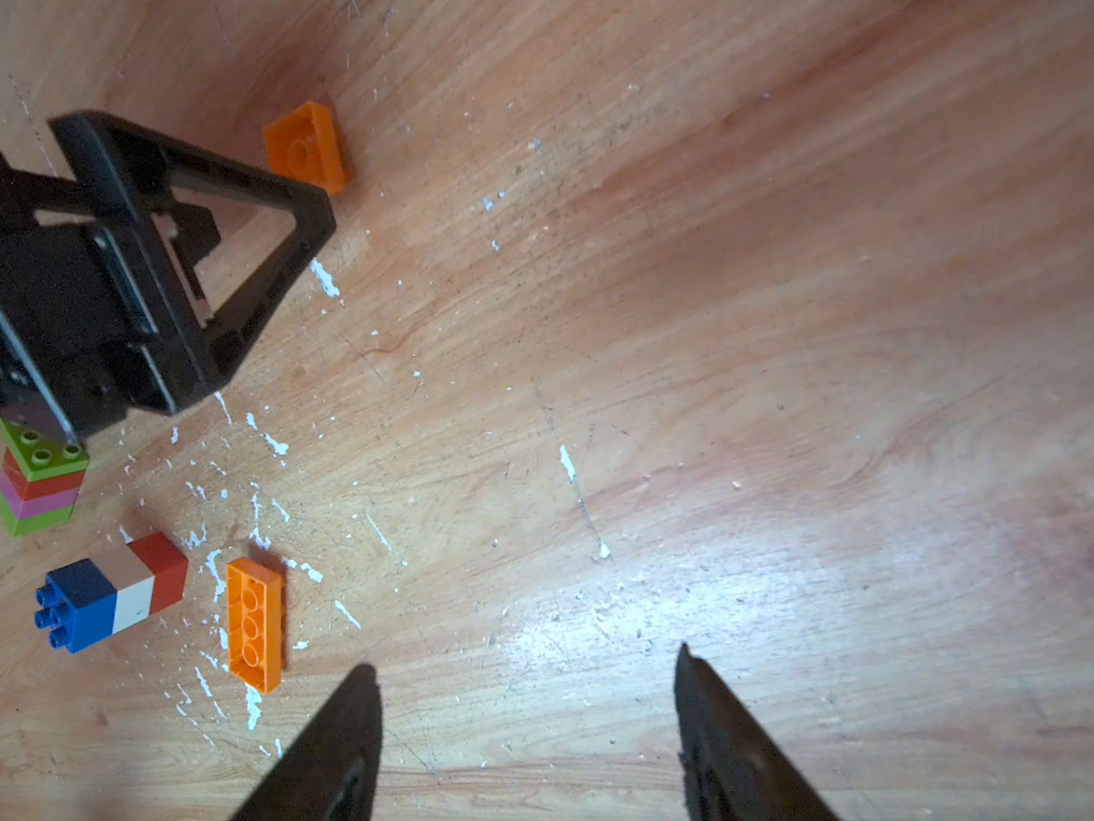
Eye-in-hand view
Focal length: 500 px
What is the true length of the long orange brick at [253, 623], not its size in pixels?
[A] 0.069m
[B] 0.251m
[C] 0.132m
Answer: A
